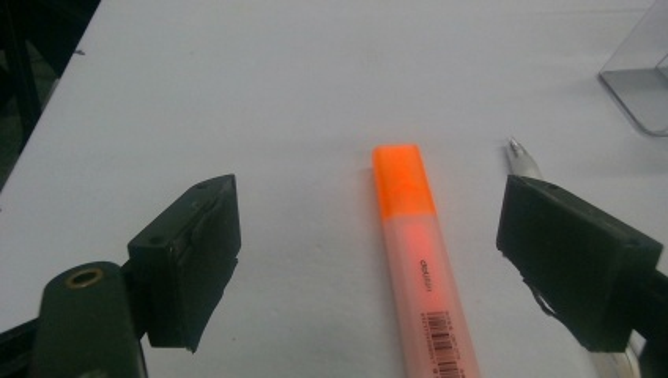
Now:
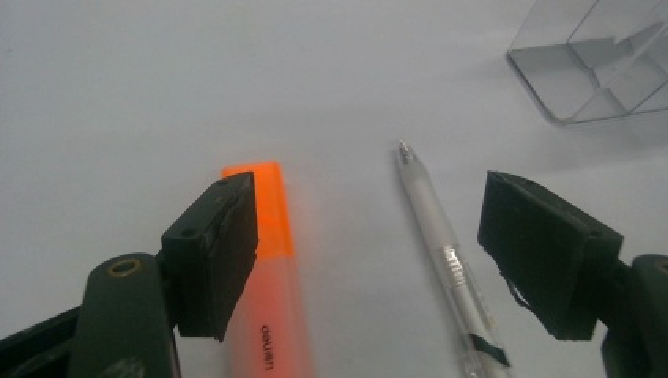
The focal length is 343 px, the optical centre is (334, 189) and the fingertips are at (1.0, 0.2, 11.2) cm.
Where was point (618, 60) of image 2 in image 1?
out of view
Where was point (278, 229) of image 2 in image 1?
[421, 192]
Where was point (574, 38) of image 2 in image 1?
[663, 64]
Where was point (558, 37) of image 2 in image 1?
[647, 62]
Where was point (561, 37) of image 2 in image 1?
[650, 62]
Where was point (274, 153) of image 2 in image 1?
[410, 139]
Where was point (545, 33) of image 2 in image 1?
[636, 59]
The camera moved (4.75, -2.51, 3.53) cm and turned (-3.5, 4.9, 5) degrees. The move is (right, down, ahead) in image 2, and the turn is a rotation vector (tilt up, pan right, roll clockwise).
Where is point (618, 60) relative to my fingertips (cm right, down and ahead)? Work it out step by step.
Same point in image 1: out of view, so can't triangulate
Depth by eye ≈ 14.2 cm
Right of the camera ≈ 11.9 cm
Down from the camera ≈ -5.4 cm
From the fingertips = (right, down, depth) − fingertips = (11.9, -5.4, 14.2) − (1.0, 0.2, 11.2) = (10.9, -5.6, 3.0) cm
If I closed now, would that point be between the fingertips? no
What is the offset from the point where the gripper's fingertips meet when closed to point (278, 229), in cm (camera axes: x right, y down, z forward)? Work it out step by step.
Same point in image 1: (421, 192)
Lens distortion: small
Corrected for the turn = (421, 192) rotated by (3.5, -4.9, -5) degrees = (390, 165)
Shift in x = 390 − 278 = 112 px
Pixels from centre = 390 − 334 = 56 px
Depth = (focal length × move right − pixels from centre × move ahead) / shift = (343 × 4.75 − 56 × 3.53) / 112 = (1629.25 − 197.68) / 112 = 1431.57 / 112 = 12.8 cm
Right of the camera = (x − centre x) × depth / focal length = (278 − 334) × 12.8 / 343 = -2.1 cm
Down from the camera = (y − centre y) × depth / focal length = (229 − 189) × 12.8 / 343 = 1.5 cm
From the fingertips = (right, down, depth) − fingertips = (-2.1, 1.5, 12.8) − (1.0, 0.2, 11.2) = (-3.1, 1.3, 1.6) cm
If I closed now, would that point be between the fingertips? maybe
